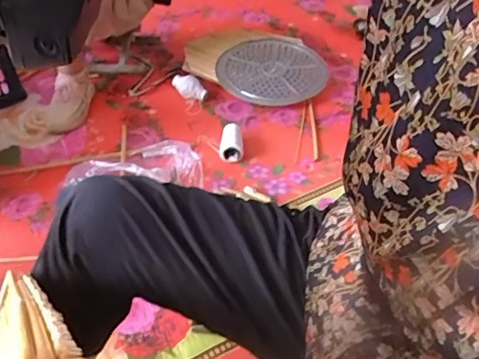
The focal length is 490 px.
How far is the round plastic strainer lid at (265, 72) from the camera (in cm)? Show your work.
Edge pixels: (215, 73), (329, 73)
Physical span: about 34.8 cm
Apparent span = 329 - 215 = 114 px
Distance = focal length * physical span / apparent span = 490 * 34.8 / 114 = 149.6 cm
